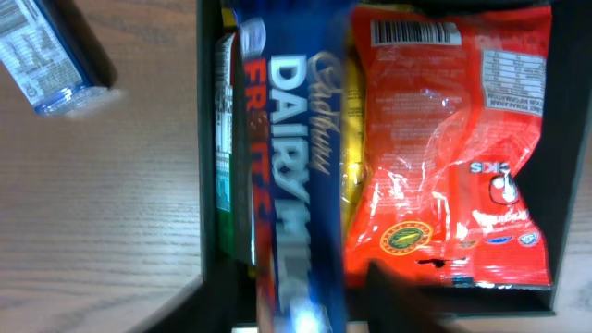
required lateral move for the small blue packet at (58, 84):
left
